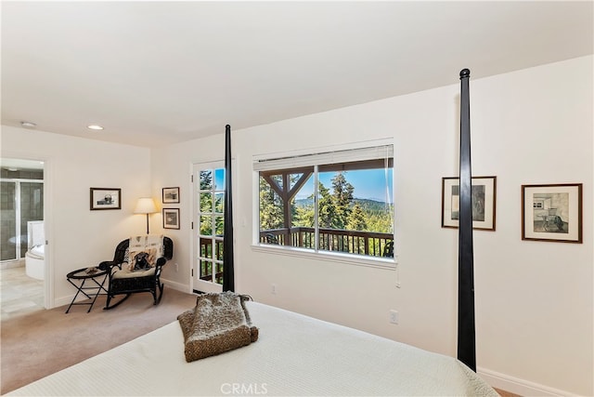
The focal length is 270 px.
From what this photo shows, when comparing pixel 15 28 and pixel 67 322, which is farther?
pixel 67 322

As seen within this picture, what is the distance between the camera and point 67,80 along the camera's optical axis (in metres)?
2.06

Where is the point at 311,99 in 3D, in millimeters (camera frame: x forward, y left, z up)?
(2492, -133, 920)

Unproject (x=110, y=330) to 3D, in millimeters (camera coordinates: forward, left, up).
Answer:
(2947, 2038, -1444)

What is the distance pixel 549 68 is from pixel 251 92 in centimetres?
218

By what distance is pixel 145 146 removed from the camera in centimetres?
461

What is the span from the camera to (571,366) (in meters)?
1.79

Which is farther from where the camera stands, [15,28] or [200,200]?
[200,200]

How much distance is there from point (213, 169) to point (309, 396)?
342cm

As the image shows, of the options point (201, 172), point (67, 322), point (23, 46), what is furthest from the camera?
point (201, 172)

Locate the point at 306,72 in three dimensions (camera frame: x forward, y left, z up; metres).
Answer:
(1.98, -0.07, 0.92)

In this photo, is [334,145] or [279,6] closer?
[279,6]

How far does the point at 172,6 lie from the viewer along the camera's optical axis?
4.17 ft

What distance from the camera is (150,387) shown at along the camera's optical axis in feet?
3.68

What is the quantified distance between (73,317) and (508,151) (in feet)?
15.8

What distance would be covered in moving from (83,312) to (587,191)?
5141 millimetres

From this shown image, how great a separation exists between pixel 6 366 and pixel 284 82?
3.36 metres

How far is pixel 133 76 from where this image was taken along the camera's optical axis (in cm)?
200

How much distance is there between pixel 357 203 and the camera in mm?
2869

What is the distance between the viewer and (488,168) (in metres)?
2.04

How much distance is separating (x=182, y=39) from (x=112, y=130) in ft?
8.86

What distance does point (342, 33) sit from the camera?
1515 millimetres

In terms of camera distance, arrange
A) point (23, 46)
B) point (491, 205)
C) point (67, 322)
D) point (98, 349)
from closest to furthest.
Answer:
point (23, 46) < point (491, 205) < point (98, 349) < point (67, 322)
